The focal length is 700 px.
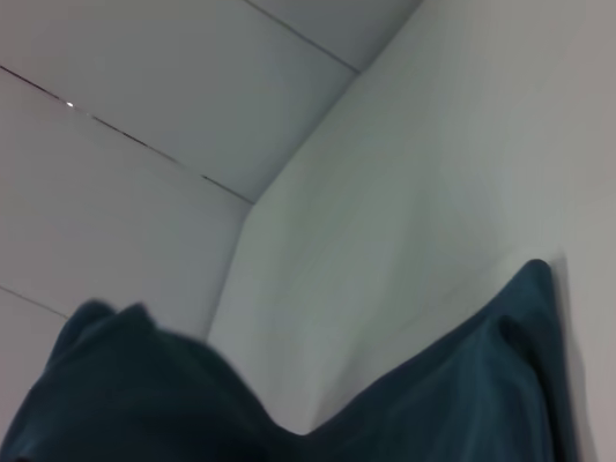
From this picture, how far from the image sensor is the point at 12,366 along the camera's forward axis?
961 mm

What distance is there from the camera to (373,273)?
0.656 m

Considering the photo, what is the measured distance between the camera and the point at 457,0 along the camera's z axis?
2.728 feet

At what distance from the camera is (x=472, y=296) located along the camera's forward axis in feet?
1.588

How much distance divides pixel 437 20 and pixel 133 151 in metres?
0.622

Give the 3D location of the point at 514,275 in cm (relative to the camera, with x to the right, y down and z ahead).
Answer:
(12.7, 2.7, 43.5)

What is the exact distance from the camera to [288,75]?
110.8 centimetres

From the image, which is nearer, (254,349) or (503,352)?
(503,352)

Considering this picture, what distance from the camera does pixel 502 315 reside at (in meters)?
0.416

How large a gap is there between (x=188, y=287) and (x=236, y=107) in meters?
0.312

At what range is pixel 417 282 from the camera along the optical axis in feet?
1.858

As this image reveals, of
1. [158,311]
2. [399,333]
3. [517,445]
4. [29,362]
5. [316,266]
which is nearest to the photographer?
[517,445]

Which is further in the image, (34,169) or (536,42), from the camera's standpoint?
(34,169)

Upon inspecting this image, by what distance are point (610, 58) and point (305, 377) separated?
388mm

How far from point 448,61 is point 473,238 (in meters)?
0.300

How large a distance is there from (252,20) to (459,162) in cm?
55.1

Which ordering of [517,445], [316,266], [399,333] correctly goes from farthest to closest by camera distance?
[316,266], [399,333], [517,445]

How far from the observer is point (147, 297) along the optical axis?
1.120m

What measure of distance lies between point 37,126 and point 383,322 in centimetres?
82.3

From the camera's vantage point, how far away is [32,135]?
116.4cm

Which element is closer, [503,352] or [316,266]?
[503,352]

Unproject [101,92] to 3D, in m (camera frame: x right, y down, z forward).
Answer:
(-0.354, -0.236, 1.196)

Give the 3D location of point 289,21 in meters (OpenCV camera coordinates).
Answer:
(-0.027, -0.310, 1.035)
